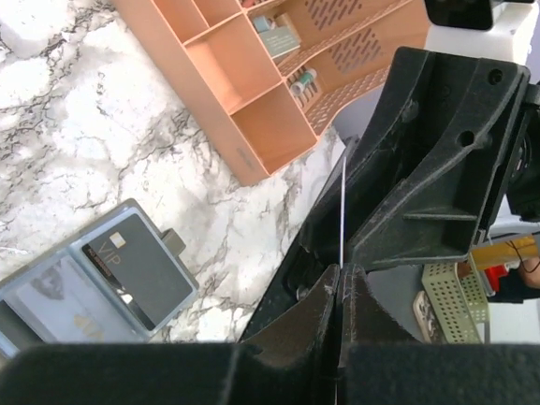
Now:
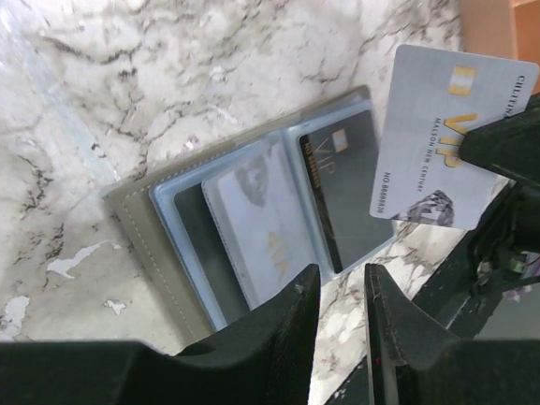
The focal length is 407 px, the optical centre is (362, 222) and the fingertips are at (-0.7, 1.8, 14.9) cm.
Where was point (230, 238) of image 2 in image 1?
[39, 326]
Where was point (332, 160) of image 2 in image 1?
[116, 254]
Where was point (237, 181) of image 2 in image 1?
[33, 288]
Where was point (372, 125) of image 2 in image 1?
[144, 222]
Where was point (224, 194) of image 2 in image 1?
[23, 298]
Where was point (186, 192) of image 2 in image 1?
out of view
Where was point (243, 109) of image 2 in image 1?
[30, 243]
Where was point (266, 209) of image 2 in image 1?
[66, 301]
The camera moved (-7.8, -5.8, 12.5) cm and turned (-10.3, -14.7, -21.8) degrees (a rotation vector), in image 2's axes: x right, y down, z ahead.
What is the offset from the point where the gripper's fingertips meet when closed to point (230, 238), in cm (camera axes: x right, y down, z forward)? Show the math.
Same point in image 1: (39, 326)
Lens distortion: small
Without the rotation = (39, 326) rotated by (10.3, 14.7, 21.8) degrees = (182, 153)
Shift in y = 153 - 238 = -85 px
Pixels from centre = 153 - 222 = -69 px
Depth = (focal length * move down - pixels from centre * move ahead) / shift = (407 * (-5.8) - (-69) * 12.5) / (-85) = (-2360.6 - (-862.5)) / (-85) = -1498.1 / (-85) = 17.6 cm
Right of the camera = (x - centre x) * depth / focal length = (230 - 362) * 17.6 / 407 = -5.7 cm
Down from the camera = (y - centre y) * depth / focal length = (238 - 222) * 17.6 / 407 = 0.7 cm
From the fingertips = (right, down, depth) - fingertips = (-5.7, 0.7, 17.6) - (-0.7, 1.8, 14.9) = (-5.0, -1.1, 2.7) cm
Would closing now pinch that exact spot? no
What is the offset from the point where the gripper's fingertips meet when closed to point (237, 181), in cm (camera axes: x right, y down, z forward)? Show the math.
Same point in image 1: (33, 288)
Lens distortion: small
Without the rotation = (33, 288) rotated by (10.3, 14.7, 21.8) degrees = (186, 120)
Shift in y = 120 - 181 = -61 px
Pixels from centre = 120 - 222 = -102 px
Depth = (focal length * move down - pixels from centre * move ahead) / shift = (407 * (-5.8) - (-102) * 12.5) / (-61) = (-2360.6 - (-1275)) / (-61) = -1085.6 / (-61) = 17.8 cm
Right of the camera = (x - centre x) * depth / focal length = (237 - 362) * 17.8 / 407 = -5.5 cm
Down from the camera = (y - centre y) * depth / focal length = (181 - 222) * 17.8 / 407 = -1.8 cm
From the fingertips = (right, down, depth) - fingertips = (-5.5, -1.8, 17.8) - (-0.7, 1.8, 14.9) = (-4.8, -3.6, 2.9) cm
Would closing now pinch that exact spot? no
